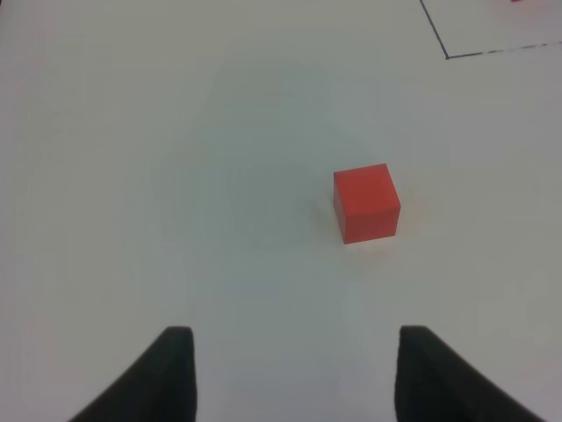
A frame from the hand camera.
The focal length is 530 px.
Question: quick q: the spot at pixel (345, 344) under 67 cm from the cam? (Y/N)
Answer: Y

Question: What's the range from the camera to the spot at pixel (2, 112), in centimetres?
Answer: In this image, the depth of the spot at pixel (2, 112) is roughly 48.7 cm.

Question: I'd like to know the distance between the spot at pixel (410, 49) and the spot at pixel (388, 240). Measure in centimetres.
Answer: Straight-line distance, the spot at pixel (410, 49) to the spot at pixel (388, 240): 22.2 cm.

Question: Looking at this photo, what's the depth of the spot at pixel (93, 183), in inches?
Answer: Looking through the camera, the spot at pixel (93, 183) is about 17.1 in away.

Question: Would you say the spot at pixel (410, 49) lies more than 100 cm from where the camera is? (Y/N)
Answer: N

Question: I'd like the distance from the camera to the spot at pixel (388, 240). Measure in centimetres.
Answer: From the lens, the spot at pixel (388, 240) is about 39.2 cm away.

